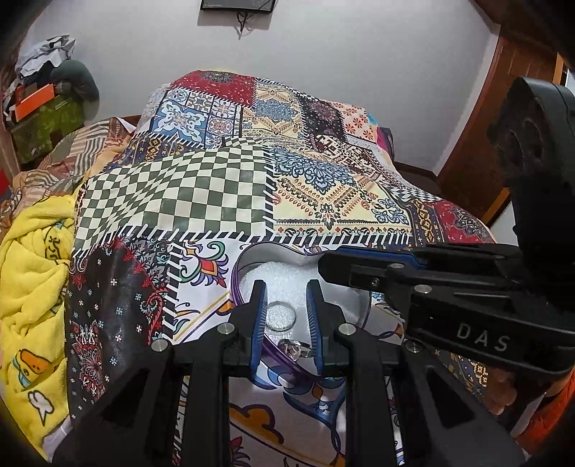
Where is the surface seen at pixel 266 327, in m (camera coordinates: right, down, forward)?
(-0.014, 0.060, 0.128)

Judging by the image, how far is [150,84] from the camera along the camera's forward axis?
912 mm

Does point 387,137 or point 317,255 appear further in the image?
point 387,137

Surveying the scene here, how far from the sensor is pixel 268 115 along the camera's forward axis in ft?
1.694

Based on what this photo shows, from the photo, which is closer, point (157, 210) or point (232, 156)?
point (157, 210)

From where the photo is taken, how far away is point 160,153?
0.341 m

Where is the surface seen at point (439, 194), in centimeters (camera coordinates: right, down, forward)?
(144.4, -35.6, 173.6)

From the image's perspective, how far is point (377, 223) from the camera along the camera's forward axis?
0.226m

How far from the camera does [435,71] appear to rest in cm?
106.8

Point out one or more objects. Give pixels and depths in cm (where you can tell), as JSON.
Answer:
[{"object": "heart-shaped box", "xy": [273, 253], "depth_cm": 16.2}, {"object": "yellow towel", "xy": [28, 280]}, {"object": "stone", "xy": [293, 347], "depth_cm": 10.7}, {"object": "plain round ring", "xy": [280, 316]}]

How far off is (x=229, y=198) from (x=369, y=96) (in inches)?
59.52

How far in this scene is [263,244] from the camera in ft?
0.509

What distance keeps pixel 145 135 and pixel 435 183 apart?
234.3 centimetres

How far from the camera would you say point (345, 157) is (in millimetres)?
534

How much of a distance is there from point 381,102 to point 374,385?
5.601 ft

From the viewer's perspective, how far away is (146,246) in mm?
158

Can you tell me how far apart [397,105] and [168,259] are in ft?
5.768

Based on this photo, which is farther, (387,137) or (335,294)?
(387,137)
